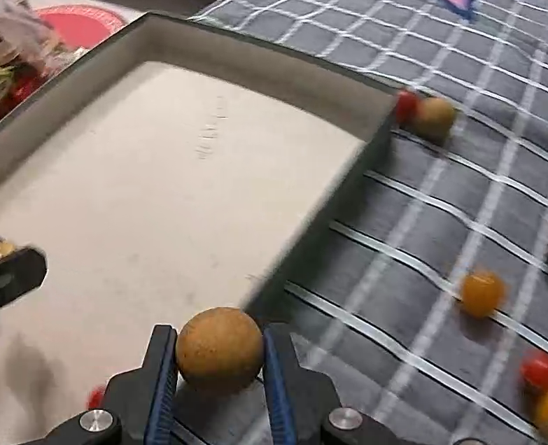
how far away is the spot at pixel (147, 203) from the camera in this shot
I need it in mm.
236

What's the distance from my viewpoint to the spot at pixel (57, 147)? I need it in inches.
10.5

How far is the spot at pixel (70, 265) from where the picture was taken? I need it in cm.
21.4

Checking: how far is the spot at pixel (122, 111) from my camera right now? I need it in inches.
11.2

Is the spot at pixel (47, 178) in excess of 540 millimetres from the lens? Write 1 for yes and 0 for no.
0

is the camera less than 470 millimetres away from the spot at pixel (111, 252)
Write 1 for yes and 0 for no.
1

